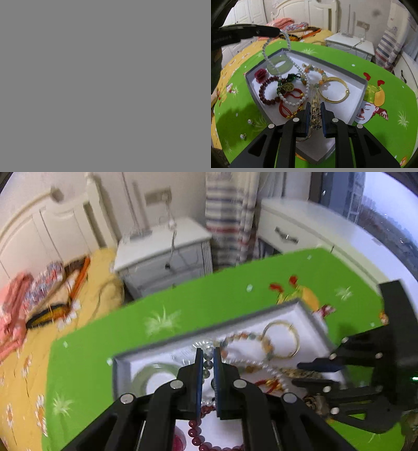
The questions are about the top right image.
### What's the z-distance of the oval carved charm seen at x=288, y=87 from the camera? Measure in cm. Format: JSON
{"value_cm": 16.3}

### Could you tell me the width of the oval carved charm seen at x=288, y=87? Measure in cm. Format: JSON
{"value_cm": 2.5}

